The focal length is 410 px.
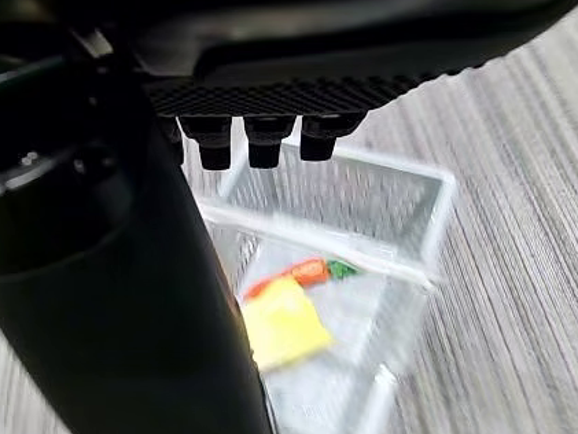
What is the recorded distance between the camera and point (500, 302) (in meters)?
0.646

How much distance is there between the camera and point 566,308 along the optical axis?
0.637 metres

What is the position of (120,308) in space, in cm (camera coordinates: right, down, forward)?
(-2.7, 1.5, 6.3)

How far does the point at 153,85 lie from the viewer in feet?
0.215

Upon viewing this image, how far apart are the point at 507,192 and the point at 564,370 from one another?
0.284 metres

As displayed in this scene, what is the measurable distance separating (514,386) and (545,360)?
0.059m

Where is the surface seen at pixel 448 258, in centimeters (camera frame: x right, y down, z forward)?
(24.7, 6.7, 68.6)

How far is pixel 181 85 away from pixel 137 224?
0.024 m

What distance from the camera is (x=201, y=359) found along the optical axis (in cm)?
7.6

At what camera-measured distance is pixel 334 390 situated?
1.920ft

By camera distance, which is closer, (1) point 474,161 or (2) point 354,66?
(2) point 354,66

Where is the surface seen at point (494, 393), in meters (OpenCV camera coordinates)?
(0.274, 0.238, 0.582)

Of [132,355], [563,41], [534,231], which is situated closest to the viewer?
[132,355]

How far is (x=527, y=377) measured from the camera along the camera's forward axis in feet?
1.940

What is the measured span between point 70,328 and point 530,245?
29.43 inches

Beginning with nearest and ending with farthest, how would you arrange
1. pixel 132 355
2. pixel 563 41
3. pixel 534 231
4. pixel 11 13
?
pixel 11 13
pixel 132 355
pixel 534 231
pixel 563 41

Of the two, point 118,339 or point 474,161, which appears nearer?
point 118,339

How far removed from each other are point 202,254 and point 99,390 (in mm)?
30

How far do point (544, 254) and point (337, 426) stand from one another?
16.11 inches

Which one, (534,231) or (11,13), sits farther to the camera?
(534,231)

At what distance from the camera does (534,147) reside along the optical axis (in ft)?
2.546

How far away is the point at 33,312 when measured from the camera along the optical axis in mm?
58

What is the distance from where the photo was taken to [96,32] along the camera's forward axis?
0.051 metres
